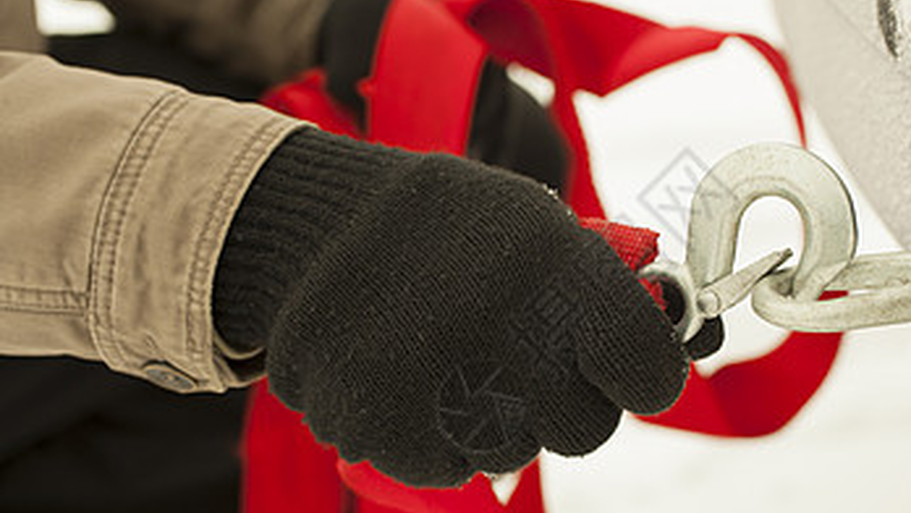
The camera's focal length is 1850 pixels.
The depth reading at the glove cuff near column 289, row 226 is 593 mm.
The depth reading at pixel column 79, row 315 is 619 mm.
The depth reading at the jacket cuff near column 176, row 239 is 601 mm.
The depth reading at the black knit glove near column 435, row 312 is 567 mm.
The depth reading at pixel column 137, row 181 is 604 mm.
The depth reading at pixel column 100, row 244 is 608 mm.
